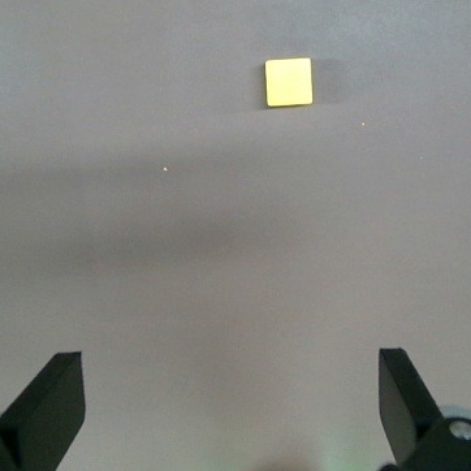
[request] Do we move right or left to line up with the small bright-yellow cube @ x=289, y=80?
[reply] Right, that's it.
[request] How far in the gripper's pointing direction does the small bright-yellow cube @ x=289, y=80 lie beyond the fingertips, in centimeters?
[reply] Estimated 41.3 cm.
